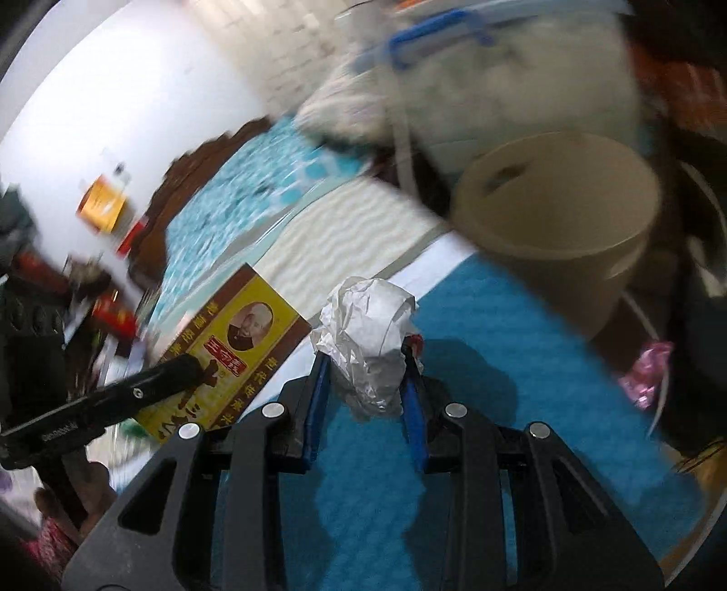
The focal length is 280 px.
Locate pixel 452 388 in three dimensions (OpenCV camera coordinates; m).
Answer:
(0.047, 0.051, 0.137)

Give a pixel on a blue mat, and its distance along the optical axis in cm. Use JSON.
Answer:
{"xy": [500, 387], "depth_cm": 12.1}

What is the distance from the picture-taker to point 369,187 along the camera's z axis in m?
0.397

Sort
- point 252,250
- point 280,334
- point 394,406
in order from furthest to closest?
point 252,250
point 280,334
point 394,406

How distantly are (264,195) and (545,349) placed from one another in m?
1.089

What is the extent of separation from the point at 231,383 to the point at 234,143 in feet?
7.615

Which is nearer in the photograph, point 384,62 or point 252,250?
point 384,62

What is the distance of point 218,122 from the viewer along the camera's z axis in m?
1.797

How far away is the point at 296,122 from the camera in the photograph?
0.583 m

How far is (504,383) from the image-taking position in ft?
0.395

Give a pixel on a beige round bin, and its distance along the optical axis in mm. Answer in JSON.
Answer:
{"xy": [559, 218], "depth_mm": 308}

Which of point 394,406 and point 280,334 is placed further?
point 280,334

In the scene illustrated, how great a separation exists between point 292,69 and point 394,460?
1989 millimetres

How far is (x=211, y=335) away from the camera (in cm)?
19.3

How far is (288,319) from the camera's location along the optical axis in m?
0.231

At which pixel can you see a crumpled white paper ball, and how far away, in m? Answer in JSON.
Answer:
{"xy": [368, 336], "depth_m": 0.097}

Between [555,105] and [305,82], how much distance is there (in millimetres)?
1738

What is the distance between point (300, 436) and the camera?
69 mm

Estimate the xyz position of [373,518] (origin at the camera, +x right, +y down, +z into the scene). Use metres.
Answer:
(0.005, 0.115, 0.109)

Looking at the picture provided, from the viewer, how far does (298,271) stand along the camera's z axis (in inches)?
13.37
